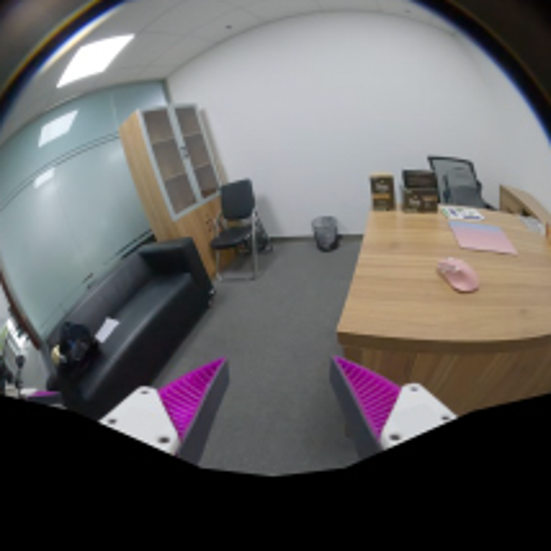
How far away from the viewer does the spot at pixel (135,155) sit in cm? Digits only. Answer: 153
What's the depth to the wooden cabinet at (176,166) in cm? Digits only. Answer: 175
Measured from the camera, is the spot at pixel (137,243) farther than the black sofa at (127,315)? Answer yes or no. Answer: yes
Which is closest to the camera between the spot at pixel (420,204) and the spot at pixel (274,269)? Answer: spot at pixel (420,204)
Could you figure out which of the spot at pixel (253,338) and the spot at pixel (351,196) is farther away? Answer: spot at pixel (351,196)
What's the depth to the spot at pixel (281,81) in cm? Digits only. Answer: 152
